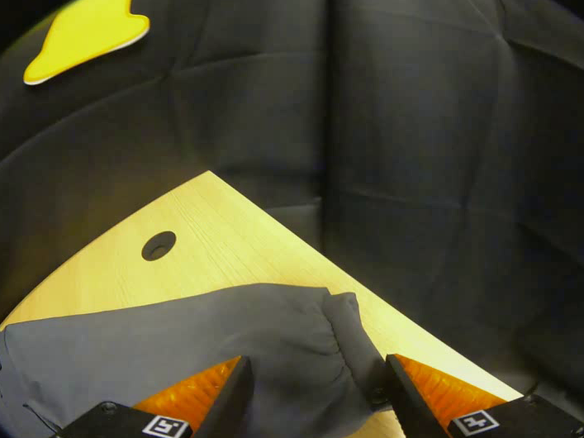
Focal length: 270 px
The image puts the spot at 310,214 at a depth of 22 inches.
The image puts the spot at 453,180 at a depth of 14 inches.
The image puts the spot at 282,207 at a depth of 21 inches.
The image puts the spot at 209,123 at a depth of 15 inches.
